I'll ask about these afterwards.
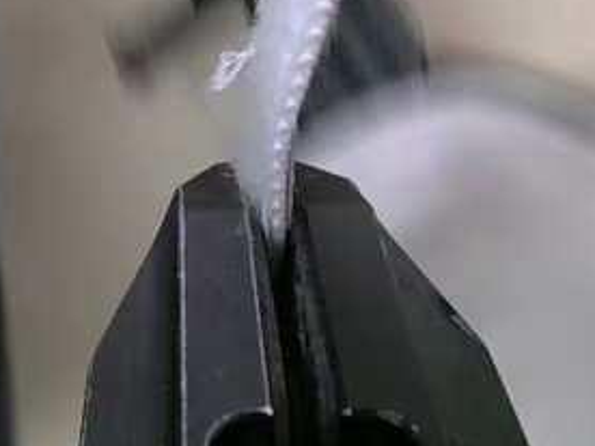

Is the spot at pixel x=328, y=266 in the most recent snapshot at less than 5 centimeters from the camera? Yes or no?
No

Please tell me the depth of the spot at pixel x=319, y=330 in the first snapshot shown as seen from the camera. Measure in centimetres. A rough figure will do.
7 centimeters

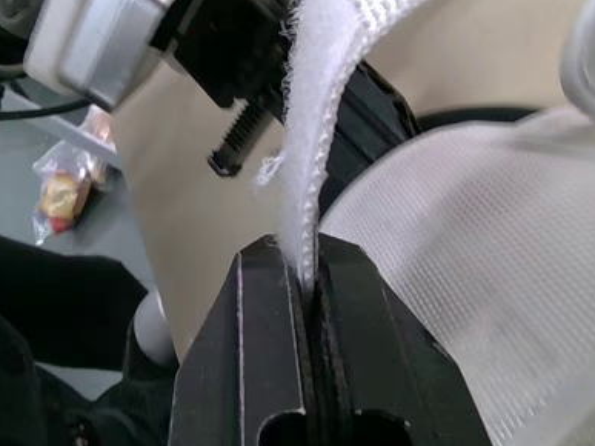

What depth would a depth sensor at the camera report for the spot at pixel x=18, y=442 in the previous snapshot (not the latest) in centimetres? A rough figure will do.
25 centimeters

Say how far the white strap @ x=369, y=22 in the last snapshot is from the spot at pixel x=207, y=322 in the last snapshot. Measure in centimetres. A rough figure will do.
4 centimeters

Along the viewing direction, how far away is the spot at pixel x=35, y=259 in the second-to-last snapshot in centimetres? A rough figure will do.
27 centimeters

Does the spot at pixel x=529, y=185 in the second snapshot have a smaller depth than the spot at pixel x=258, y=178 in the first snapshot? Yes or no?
No

